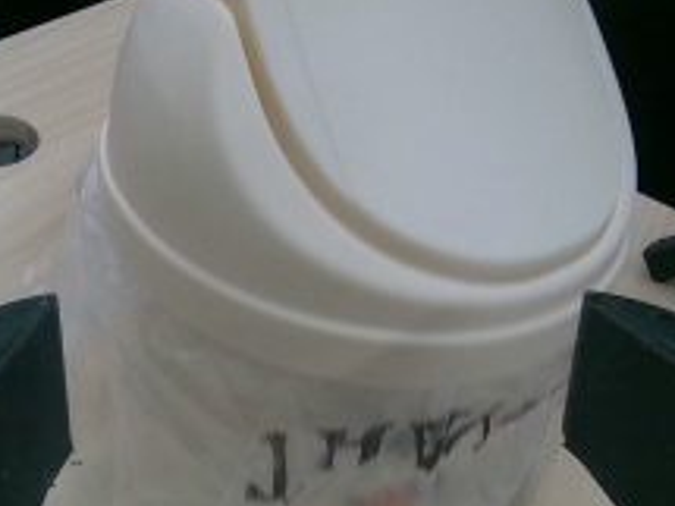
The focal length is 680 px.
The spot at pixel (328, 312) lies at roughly thirteen centimetres from the camera.
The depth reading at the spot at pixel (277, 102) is thirteen centimetres.
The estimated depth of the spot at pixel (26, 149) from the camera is thirty-seven centimetres.
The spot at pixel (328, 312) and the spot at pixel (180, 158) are four centimetres apart.
